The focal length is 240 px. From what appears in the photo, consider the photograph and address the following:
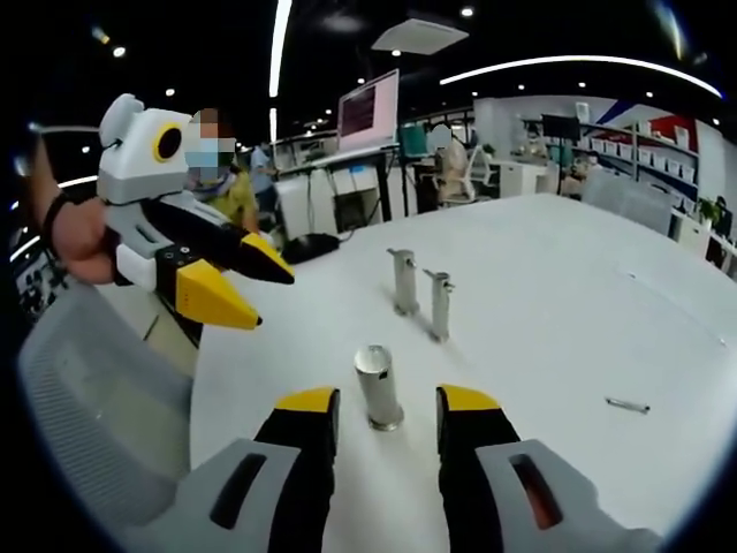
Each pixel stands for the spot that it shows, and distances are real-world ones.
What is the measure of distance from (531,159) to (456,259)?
4687 mm

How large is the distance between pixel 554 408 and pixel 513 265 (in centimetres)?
23.0

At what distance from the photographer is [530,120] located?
11.502 feet

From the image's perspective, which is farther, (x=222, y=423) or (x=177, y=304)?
(x=222, y=423)

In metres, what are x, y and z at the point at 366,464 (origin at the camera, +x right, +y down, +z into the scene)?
(-0.009, 0.113, 0.119)

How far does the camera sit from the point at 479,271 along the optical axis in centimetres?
31.3

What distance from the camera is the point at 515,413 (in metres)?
0.13

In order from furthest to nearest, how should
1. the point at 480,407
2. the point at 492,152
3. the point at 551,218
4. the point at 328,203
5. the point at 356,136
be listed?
the point at 492,152 > the point at 328,203 > the point at 356,136 > the point at 551,218 > the point at 480,407

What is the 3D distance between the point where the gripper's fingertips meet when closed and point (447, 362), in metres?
0.08

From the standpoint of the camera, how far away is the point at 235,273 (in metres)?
0.40

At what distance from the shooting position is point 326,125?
14.278 feet

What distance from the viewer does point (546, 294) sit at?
0.804ft

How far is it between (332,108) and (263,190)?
9.761 feet

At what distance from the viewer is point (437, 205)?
7.511ft

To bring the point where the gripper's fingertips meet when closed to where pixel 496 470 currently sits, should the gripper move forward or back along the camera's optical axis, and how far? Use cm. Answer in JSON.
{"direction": "back", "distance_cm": 7.7}

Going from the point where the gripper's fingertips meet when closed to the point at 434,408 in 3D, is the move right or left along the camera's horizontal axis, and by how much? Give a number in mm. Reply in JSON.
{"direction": "right", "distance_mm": 34}

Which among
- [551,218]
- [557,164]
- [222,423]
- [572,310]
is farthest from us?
[557,164]

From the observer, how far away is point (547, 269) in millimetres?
297

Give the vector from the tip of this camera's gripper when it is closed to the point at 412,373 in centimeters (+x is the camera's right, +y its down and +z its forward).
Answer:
(2.1, 1.1, 5.7)

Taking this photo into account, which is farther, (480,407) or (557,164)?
(557,164)

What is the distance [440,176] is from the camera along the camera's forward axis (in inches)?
83.24

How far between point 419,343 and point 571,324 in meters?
0.17

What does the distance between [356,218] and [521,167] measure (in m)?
2.28

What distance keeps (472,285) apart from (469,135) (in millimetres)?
5472

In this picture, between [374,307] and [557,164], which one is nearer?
[374,307]

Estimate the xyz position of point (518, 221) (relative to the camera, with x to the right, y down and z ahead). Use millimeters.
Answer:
(322, -139, 495)

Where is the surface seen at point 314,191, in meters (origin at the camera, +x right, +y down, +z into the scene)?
(-0.540, -0.731, 1.851)
